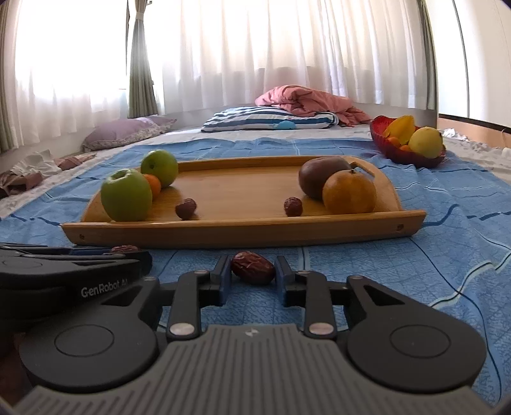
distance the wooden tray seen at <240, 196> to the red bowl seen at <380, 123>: 49.4 cm
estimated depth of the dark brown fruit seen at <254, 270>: 13.7 cm
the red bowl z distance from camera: 55.8 cm
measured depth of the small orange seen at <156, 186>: 29.5 cm
